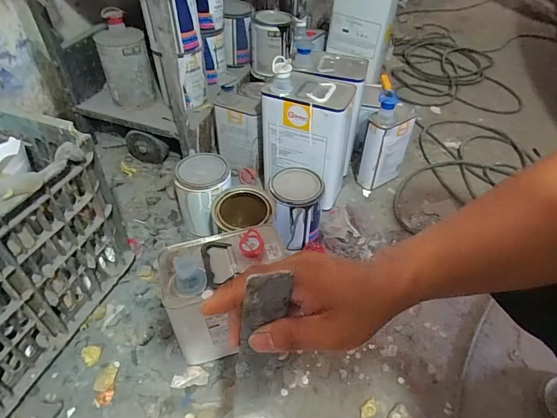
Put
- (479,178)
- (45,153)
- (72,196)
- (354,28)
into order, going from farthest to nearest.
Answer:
1. (354,28)
2. (479,178)
3. (45,153)
4. (72,196)

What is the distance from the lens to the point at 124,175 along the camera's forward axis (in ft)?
3.02

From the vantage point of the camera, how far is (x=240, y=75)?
3.522ft

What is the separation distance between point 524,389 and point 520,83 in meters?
1.19

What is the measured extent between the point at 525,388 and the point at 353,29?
37.27 inches

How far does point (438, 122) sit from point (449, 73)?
345 millimetres

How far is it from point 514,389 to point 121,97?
36.83 inches

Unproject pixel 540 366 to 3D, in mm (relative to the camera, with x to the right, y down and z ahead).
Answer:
(418, 251, 593)

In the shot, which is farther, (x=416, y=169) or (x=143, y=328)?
(x=416, y=169)

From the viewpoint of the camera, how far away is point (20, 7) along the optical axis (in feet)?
2.54

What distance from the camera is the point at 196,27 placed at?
2.657 feet

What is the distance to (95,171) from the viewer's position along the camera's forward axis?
0.56 m

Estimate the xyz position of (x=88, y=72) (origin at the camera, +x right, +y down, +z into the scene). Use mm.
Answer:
(-439, -317, 906)

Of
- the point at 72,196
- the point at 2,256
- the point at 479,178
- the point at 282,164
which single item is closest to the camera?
the point at 2,256

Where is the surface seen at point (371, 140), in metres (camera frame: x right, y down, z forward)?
(0.200, -0.147, 0.803)

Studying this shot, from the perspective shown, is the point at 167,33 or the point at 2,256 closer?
the point at 2,256

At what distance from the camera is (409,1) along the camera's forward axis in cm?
184.0

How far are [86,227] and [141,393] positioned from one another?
0.831 ft

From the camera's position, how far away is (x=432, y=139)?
3.459ft

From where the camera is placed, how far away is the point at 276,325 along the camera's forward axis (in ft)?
0.88

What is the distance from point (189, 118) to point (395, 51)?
0.91 meters

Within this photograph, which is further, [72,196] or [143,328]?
[143,328]

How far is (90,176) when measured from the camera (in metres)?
0.56
